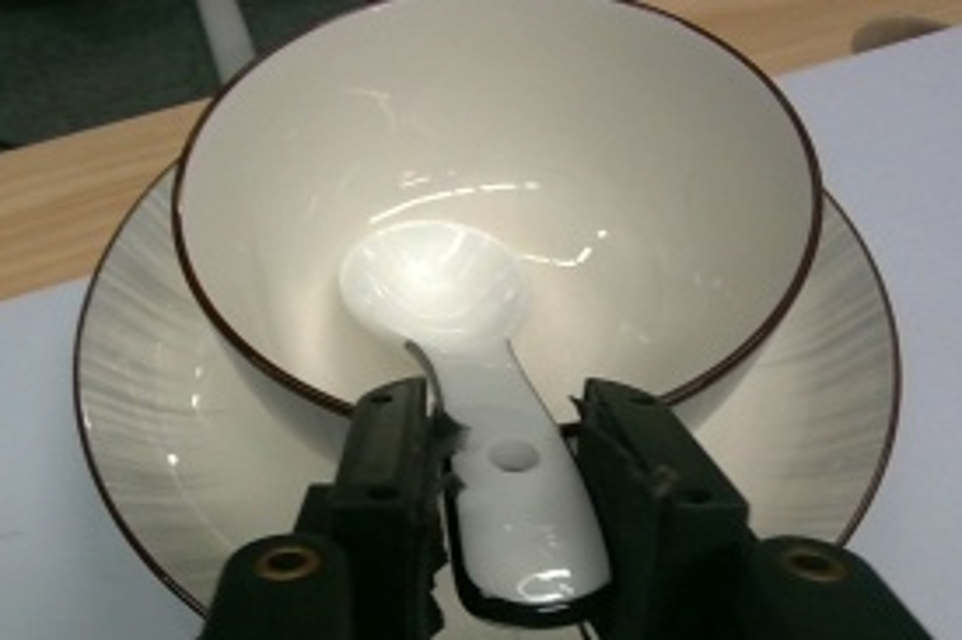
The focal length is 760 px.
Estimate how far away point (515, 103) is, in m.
0.17
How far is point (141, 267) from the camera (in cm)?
18.2
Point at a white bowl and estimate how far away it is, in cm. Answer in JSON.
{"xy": [561, 124], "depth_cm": 17.2}
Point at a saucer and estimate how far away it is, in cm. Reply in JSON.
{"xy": [208, 445], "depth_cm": 17.3}
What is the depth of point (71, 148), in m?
0.28
